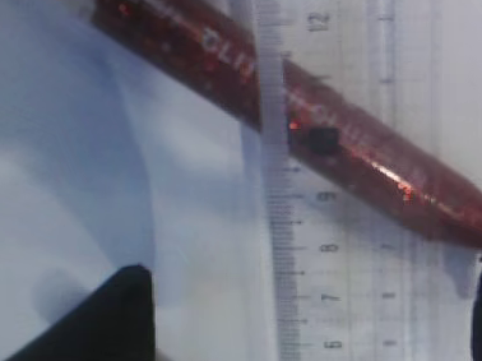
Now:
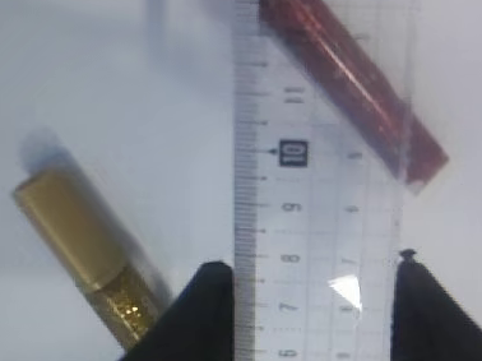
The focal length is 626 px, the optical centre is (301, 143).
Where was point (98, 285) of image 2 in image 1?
out of view
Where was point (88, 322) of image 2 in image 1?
out of view
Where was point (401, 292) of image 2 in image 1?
on the gripper
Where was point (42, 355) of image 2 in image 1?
out of view
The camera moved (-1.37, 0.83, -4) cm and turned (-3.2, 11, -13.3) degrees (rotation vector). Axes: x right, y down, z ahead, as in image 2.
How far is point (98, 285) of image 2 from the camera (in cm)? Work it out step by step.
In image 1: out of view, so can't triangulate
Depth ~ 16.1 cm
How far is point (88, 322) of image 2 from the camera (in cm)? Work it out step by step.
In image 1: out of view, so can't triangulate
Depth ~ 18.0 cm
